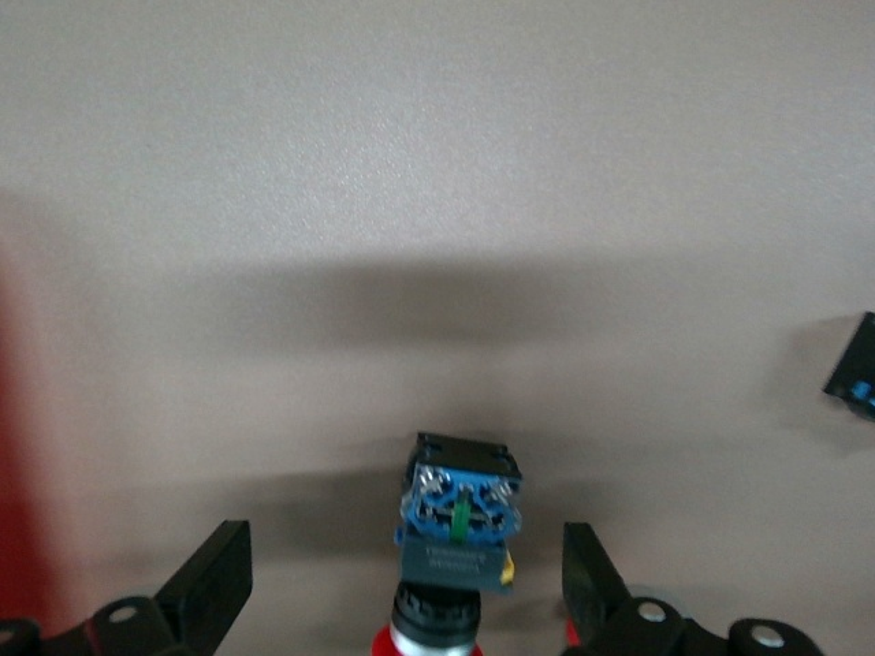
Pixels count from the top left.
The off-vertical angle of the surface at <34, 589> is 89°.
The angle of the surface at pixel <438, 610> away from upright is 71°.
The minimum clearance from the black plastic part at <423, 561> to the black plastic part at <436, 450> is 1.1 centimetres.
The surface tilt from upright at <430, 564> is 89°.
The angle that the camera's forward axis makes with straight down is 10°.
